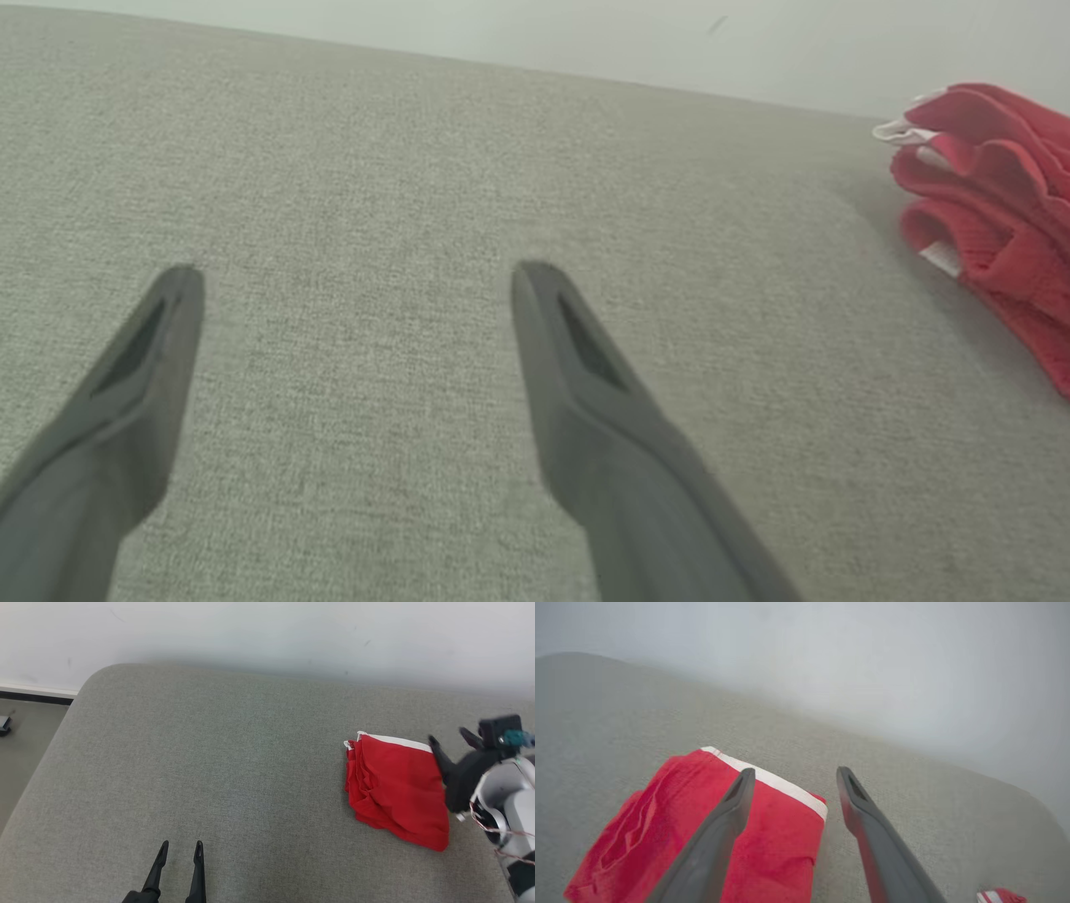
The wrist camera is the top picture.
| distance camera to the spot at column 393, row 414 | 8.7 inches |
| depth reading for the spot at column 258, row 245 | 10.2 inches |
| depth to the spot at column 1022, row 443 | 11.1 inches |
| camera proximity the spot at column 240, row 278 vs the spot at column 1050, row 242 | the spot at column 240, row 278 |
